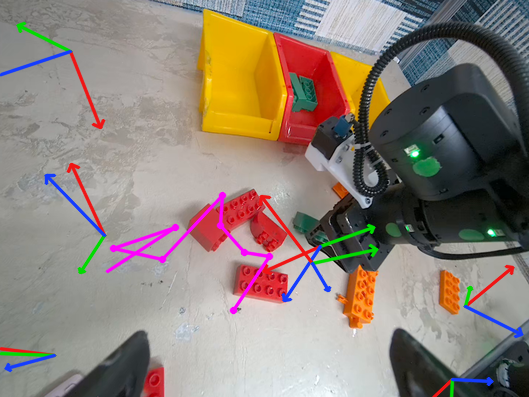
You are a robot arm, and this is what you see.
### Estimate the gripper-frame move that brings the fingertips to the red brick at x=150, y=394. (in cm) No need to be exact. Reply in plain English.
10 centimetres to the left, 16 centimetres down and 6 centimetres forward in the hand's frame.

